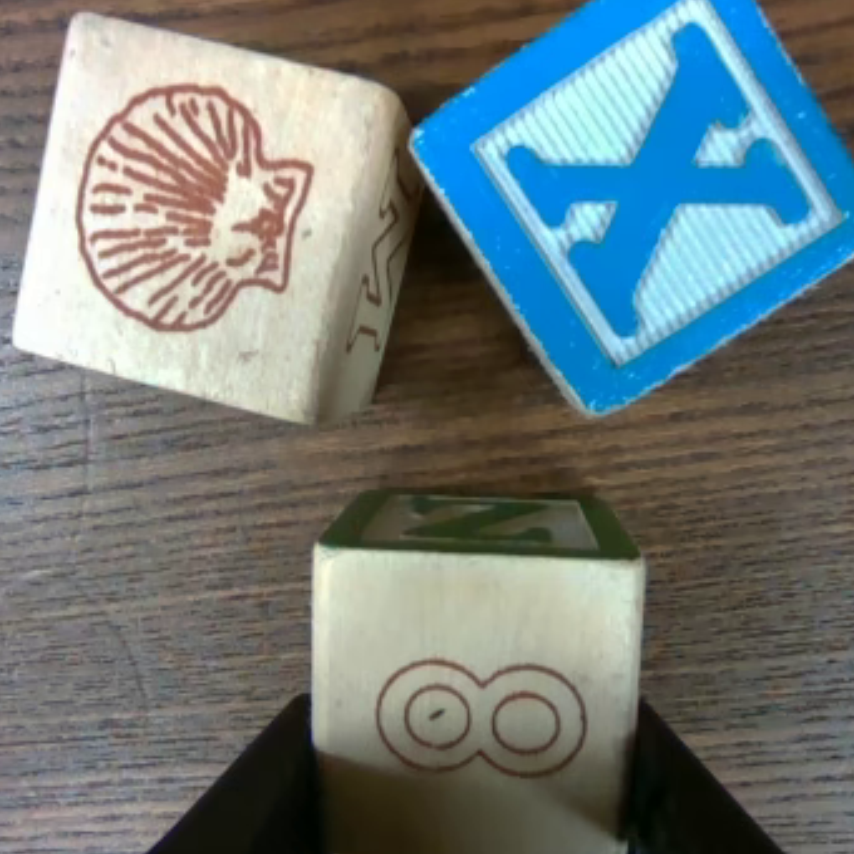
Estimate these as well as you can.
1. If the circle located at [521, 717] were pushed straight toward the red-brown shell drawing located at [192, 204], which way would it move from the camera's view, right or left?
left
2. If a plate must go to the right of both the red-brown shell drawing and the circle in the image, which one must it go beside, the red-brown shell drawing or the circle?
the circle
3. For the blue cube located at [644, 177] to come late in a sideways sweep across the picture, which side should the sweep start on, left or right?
left
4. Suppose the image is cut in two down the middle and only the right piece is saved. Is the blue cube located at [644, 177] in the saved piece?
yes
